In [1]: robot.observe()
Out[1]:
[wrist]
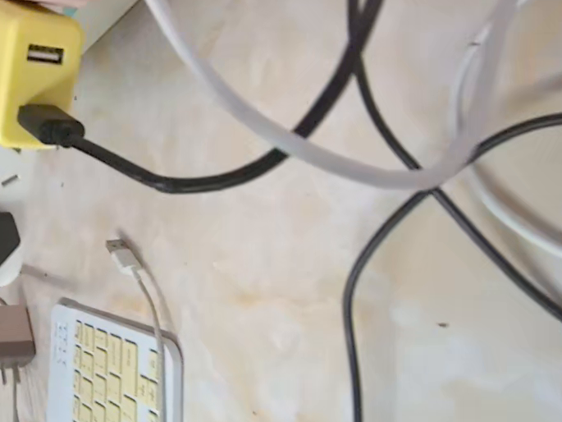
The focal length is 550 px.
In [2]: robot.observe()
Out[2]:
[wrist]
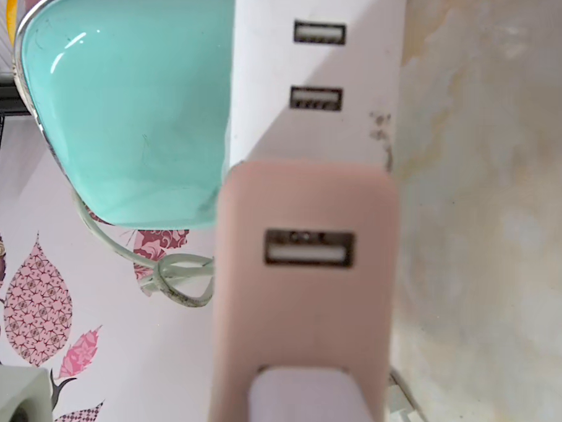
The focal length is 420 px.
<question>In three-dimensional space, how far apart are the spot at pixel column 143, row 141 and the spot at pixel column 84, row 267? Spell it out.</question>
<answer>Forty-two centimetres</answer>
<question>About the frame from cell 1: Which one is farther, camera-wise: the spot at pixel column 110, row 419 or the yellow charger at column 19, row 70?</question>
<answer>The spot at pixel column 110, row 419</answer>
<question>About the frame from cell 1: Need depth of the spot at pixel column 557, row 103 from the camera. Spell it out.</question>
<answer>Twenty-two centimetres</answer>
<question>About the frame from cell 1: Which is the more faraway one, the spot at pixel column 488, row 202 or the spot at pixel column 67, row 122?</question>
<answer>The spot at pixel column 488, row 202</answer>
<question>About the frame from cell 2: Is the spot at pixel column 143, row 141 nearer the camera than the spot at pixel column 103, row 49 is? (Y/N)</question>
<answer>N</answer>
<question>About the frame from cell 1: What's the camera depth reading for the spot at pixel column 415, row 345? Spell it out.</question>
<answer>Twenty-five centimetres</answer>
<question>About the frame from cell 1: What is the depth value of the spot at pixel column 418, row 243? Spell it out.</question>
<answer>Twenty-four centimetres</answer>
